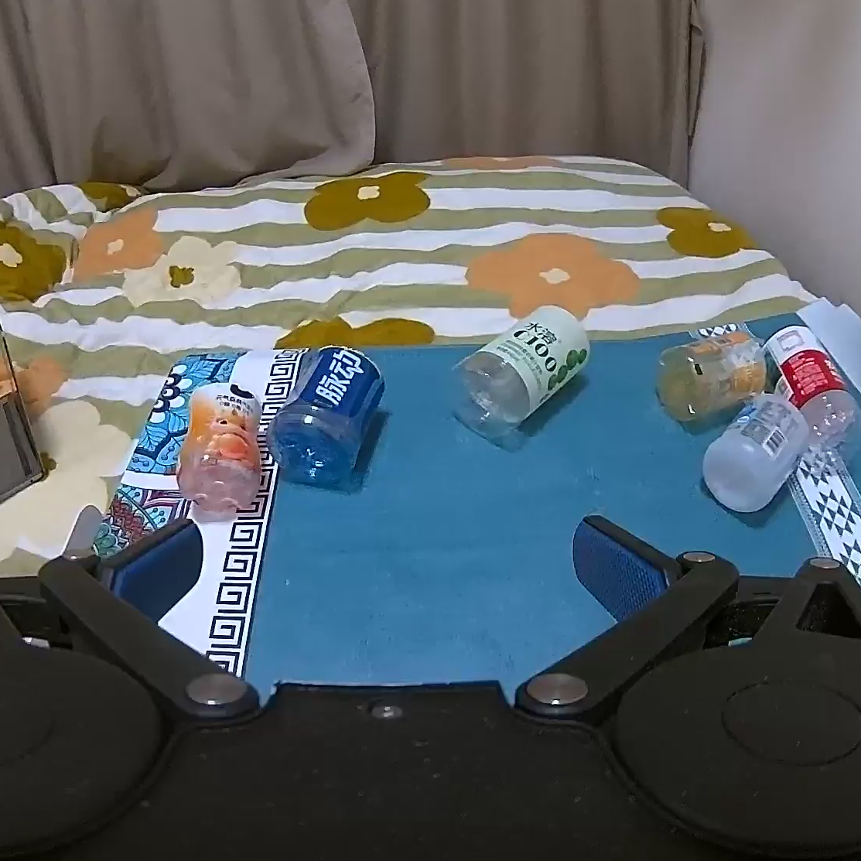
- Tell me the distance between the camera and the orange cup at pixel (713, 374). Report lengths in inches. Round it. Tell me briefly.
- Looks like 15 inches.
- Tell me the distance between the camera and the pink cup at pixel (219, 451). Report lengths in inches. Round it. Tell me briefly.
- Looks like 15 inches.
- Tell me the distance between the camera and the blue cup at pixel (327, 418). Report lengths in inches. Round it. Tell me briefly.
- Looks like 15 inches.
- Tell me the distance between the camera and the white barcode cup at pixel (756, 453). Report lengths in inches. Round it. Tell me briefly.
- Looks like 13 inches.
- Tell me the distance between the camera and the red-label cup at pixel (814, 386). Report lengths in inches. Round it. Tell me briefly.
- Looks like 14 inches.
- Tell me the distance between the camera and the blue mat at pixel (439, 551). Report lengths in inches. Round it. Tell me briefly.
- Looks like 14 inches.
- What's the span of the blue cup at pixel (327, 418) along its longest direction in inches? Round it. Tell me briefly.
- That's around 4 inches.
